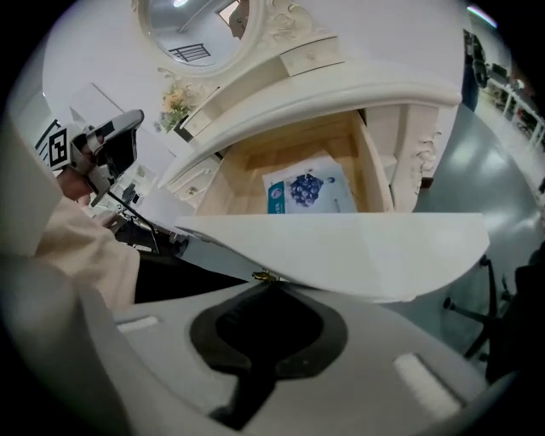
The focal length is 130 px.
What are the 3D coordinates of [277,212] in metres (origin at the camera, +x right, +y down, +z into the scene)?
(0.006, -0.009, 0.245)

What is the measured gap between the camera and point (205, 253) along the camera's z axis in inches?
52.92

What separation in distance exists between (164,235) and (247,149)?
1.854 m

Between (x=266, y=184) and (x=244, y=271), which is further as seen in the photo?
(x=244, y=271)

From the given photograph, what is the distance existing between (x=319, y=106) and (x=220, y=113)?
1.850 feet

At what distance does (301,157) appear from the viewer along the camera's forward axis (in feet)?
0.937

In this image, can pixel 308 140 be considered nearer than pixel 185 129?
Yes

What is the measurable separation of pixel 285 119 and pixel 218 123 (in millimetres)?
390

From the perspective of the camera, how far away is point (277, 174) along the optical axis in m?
0.285

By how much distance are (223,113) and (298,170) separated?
1.605ft

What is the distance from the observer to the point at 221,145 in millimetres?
250

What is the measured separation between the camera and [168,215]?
3.249ft

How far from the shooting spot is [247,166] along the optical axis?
14.36 inches

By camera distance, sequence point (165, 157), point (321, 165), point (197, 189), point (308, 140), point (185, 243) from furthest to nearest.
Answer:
point (185, 243) > point (165, 157) > point (197, 189) > point (308, 140) > point (321, 165)

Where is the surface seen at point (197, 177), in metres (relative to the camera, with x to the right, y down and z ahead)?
(-0.259, -0.133, 0.386)

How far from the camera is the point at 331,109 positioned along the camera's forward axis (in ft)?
0.425

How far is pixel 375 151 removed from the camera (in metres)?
0.127

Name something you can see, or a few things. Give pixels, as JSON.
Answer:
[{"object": "small brass knob", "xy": [262, 277]}]
